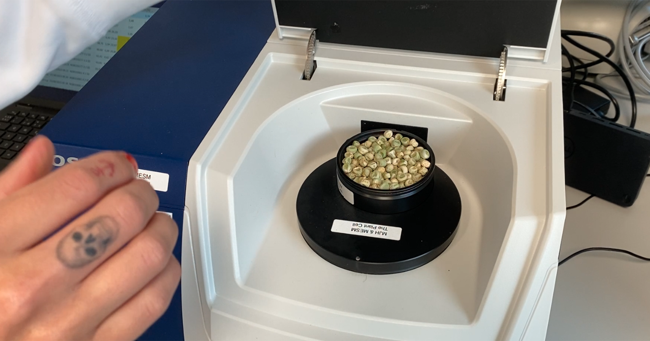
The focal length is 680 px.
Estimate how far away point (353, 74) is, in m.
0.618
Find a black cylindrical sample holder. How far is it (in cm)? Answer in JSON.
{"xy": [375, 246], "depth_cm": 54.3}
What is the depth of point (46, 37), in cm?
49.8
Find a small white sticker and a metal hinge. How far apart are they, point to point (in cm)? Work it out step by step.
Small white sticker: at (367, 229), depth ~ 55.4 cm
Metal hinge: at (501, 77), depth ~ 57.3 cm
Difference in the image plane ~ 17.0 cm
Depth difference = 57.3 - 55.4 = 1.9 cm
Distance = sqrt(difference in the image plane**2 + depth difference**2) = sqrt(17.0**2 + 1.9**2) = 17.1 cm
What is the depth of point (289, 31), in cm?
63.9
